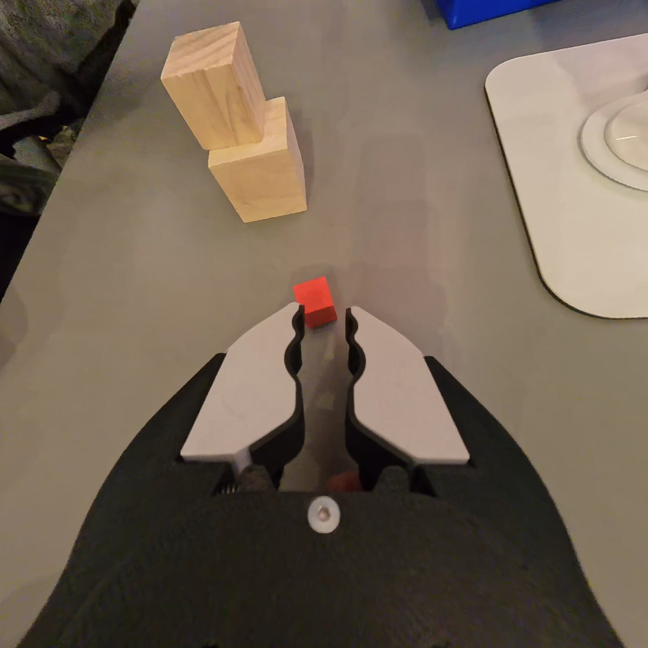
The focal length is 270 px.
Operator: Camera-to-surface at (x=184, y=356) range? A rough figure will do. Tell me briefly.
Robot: The surface at (x=184, y=356) sits about 0.18 meters away.
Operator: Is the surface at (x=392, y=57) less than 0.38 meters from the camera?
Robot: Yes.
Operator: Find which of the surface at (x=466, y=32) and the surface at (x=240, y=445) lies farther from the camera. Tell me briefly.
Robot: The surface at (x=466, y=32), I'd say.
